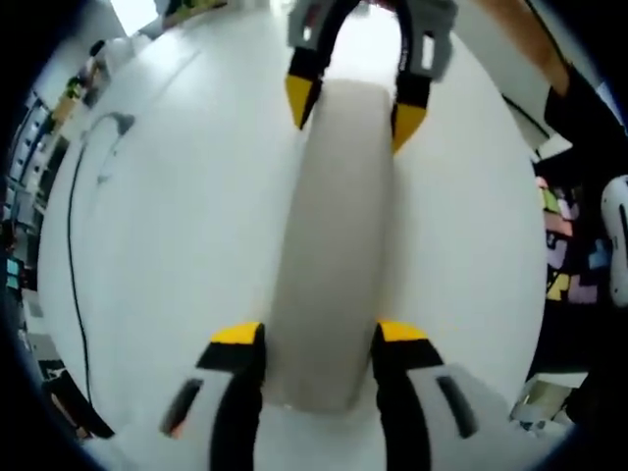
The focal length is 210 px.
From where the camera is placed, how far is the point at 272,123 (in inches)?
6.27

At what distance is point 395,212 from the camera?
138 millimetres

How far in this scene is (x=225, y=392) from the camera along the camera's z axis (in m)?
0.046

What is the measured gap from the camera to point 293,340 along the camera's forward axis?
0.091 m

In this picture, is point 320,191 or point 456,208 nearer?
point 320,191

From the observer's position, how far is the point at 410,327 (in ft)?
0.297

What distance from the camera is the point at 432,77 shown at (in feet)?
0.284

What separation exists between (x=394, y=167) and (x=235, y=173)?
12.5cm

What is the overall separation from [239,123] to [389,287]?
185 millimetres

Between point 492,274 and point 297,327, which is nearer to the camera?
point 297,327

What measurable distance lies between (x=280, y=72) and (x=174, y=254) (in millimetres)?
222

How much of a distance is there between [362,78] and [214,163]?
18.2cm

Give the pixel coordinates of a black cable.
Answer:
(71,245)

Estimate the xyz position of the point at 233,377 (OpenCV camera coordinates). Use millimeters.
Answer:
(-32, 53, 56)

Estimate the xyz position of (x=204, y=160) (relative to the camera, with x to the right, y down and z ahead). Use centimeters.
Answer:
(-10.0, -6.2, 15.0)

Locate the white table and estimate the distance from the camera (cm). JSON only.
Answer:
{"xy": [177, 196], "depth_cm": 14.2}

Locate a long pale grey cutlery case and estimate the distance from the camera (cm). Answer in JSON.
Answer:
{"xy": [334, 226], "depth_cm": 10.4}

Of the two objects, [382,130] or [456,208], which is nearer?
[382,130]

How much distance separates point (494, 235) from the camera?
134 millimetres

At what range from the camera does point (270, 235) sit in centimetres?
13.4
